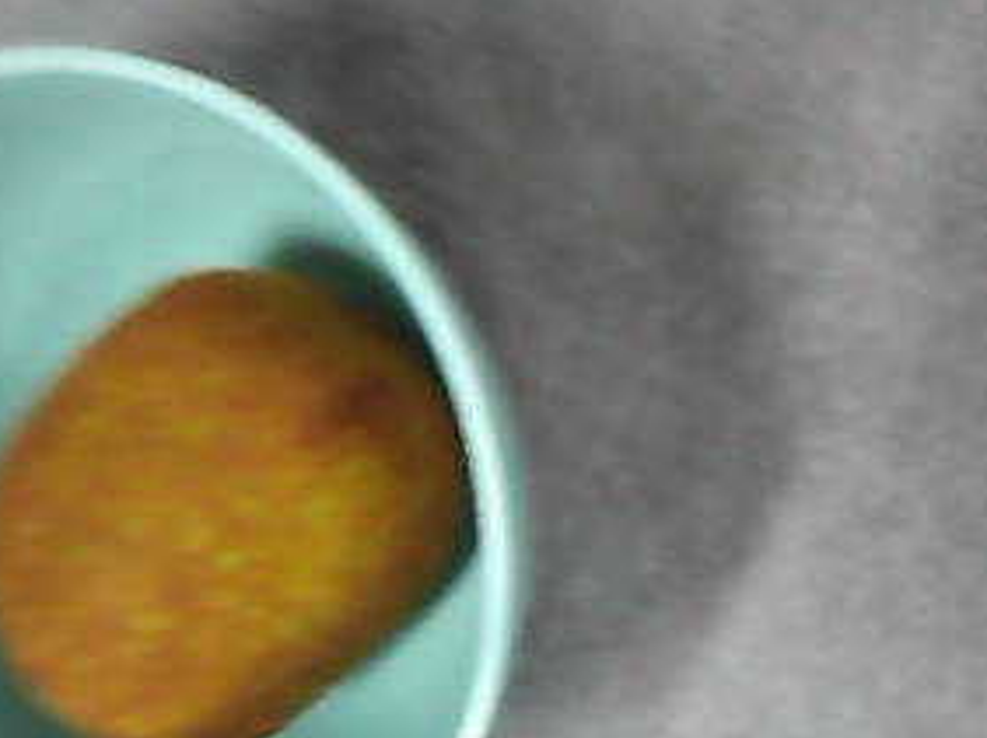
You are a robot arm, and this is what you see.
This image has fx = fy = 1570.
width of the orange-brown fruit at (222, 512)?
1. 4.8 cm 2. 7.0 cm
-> 2
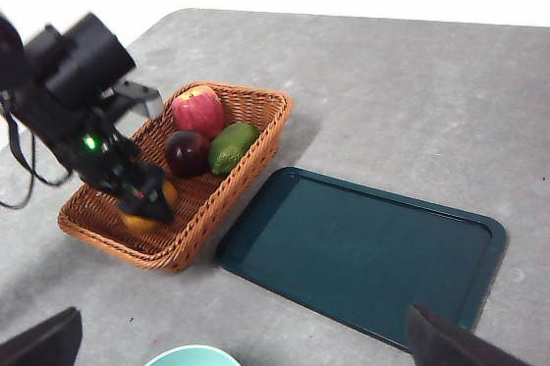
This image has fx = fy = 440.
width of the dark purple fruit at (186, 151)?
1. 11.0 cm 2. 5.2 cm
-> 2
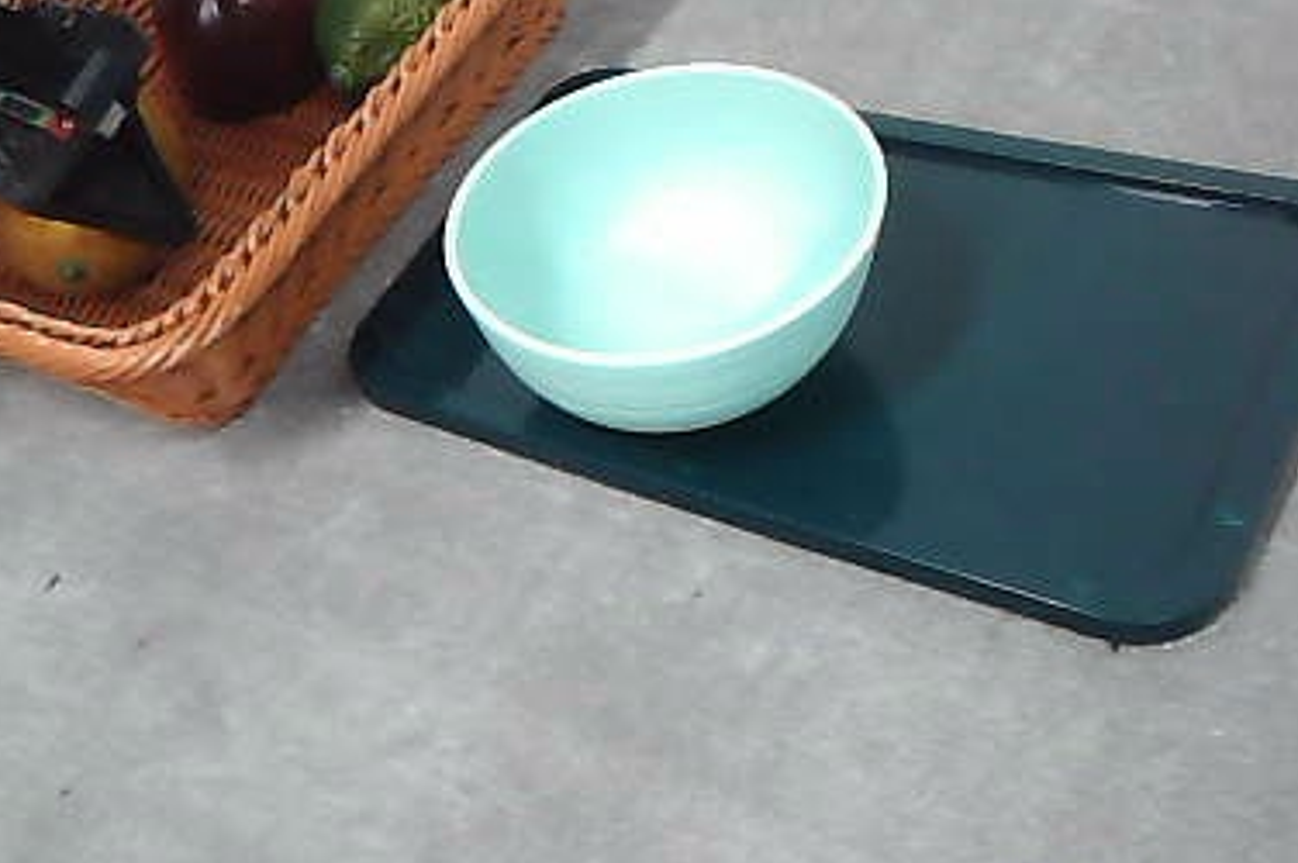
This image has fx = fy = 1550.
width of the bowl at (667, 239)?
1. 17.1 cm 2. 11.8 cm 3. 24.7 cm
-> 2
